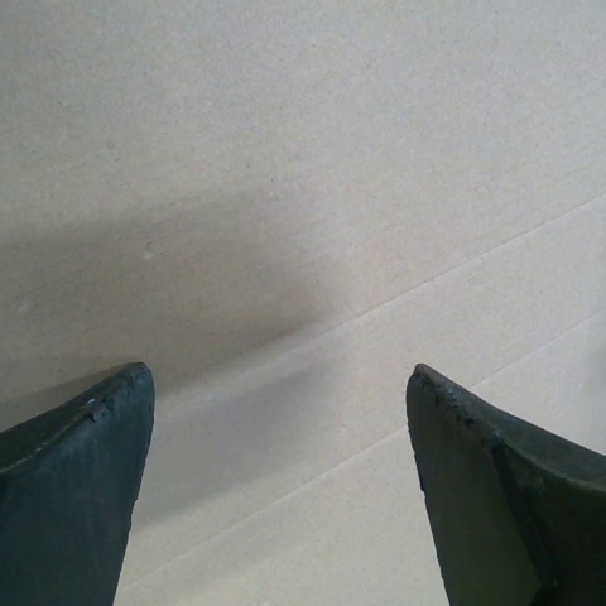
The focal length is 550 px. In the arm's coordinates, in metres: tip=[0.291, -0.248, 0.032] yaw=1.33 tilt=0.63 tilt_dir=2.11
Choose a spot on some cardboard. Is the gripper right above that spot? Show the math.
Cardboard: at (282, 198)
Where the gripper would land: (252, 347)
Offset right in the image ≈ 0.009 m
Offset up in the image ≈ 0.044 m
Image right, in the arm's axes = (cos(yaw), sin(yaw)) = (cos(1.33), sin(1.33)) = (0.238, 0.971)
Image up, in the arm's axes = (-sin(yaw), cos(yaw)) = (-0.971, 0.238)
Move = offset right × image right + offset up × image up = 0.009 × (0.238, 0.971) + 0.044 × (-0.971, 0.238) = (-0.041, 0.019) m
New position = tip + move = (0.291, -0.248) + (-0.041, 0.019) = (0.250, -0.229) m
Distance to move = √((-0.041)² + 0.019²) = 0.045 m
Lined up (within 0.02 m)? 0.045 ≥ 0.02, so no
